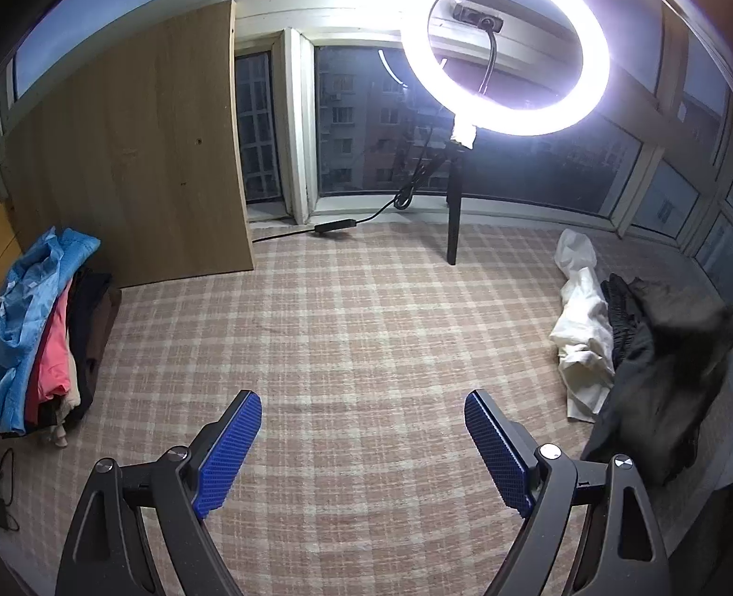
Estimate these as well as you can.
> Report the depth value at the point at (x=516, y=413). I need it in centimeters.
27.6 cm from the camera.
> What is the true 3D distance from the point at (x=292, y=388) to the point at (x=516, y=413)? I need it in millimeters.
Close to 250 mm.
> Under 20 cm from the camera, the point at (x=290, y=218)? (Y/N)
N
